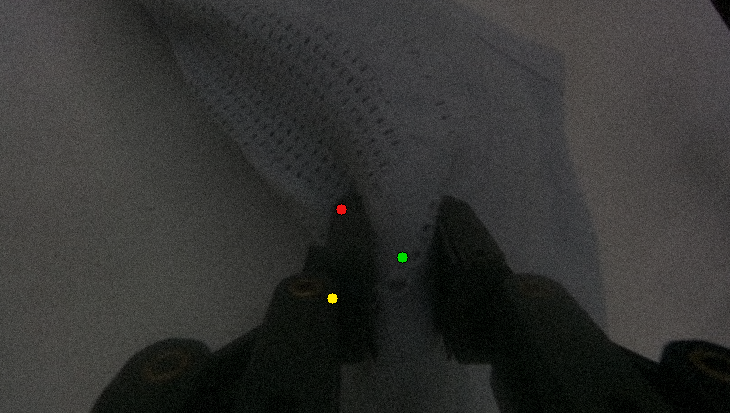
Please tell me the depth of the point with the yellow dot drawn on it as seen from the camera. 0.067 metres
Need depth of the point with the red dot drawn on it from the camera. 0.097 metres
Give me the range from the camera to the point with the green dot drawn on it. 0.091 metres
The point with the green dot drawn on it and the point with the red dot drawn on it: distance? 0.019 metres
